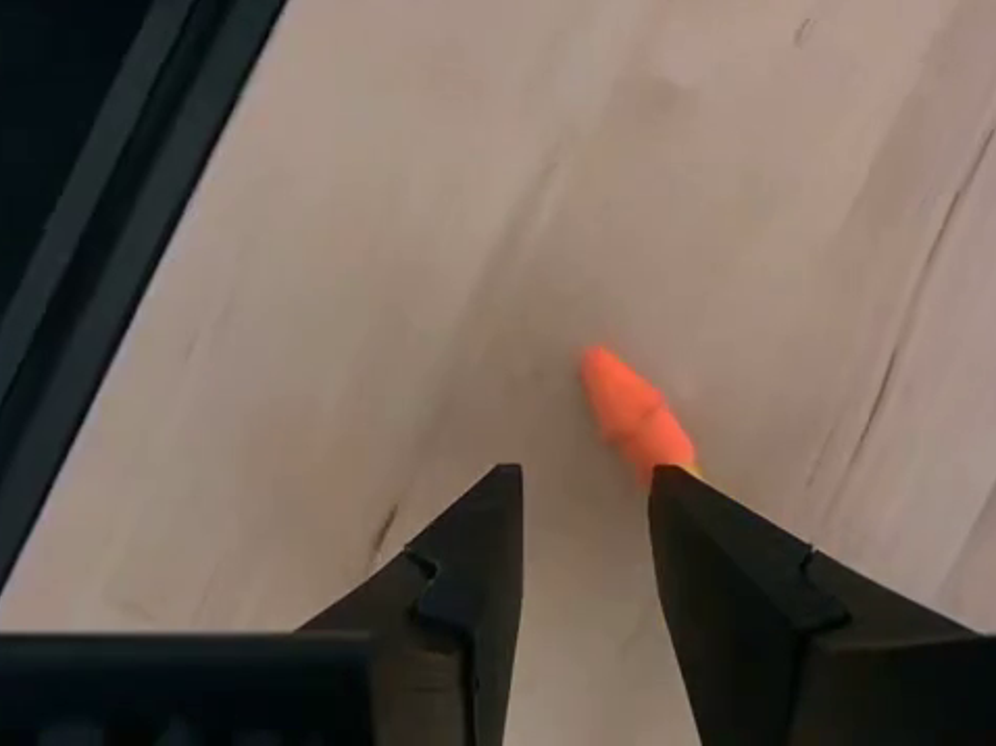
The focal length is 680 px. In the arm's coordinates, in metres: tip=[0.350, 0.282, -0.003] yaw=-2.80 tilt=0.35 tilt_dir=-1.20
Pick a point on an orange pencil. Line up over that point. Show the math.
Orange pencil: pixel (638, 413)
Spot straight below the gripper: (592, 482)
Offset right in the picture ~ 0.007 m
Offset up in the picture ~ 0.011 m
Picture right, in the arm's axes = (cos(yaw), sin(yaw)) = (cos(-2.80), sin(-2.80)) = (-0.942, -0.335)
Picture up, in the arm's axes = (-sin(yaw), cos(yaw)) = (0.335, -0.942)
Move = offset right * picture right + offset up * picture up = 0.007 * (-0.942, -0.335) + 0.011 * (0.335, -0.942) = (-0.003, -0.013) m
Target = tip + move = (0.350, 0.282) + (-0.003, -0.013) = (0.347, 0.269) m
Distance to move = sqrt((-0.003)**2 + (-0.013)**2) = 0.013 m
Lined up to begin with (within 0.02 m)? 0.013 < 0.02, so yes
